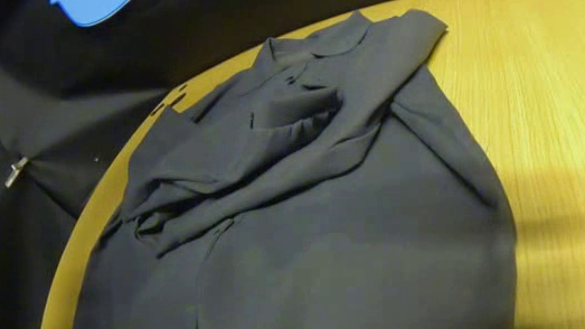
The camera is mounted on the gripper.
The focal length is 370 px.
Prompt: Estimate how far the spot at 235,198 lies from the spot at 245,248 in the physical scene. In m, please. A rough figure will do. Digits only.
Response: 0.05

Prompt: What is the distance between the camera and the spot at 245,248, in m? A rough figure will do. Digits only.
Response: 0.26

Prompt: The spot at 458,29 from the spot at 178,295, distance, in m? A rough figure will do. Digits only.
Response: 0.44

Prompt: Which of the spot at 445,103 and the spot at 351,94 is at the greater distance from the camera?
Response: spot at 351,94

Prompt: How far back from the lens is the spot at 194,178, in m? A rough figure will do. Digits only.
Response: 0.31

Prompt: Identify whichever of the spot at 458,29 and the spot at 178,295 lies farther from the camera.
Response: spot at 458,29

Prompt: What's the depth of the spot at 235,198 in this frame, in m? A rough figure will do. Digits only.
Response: 0.30

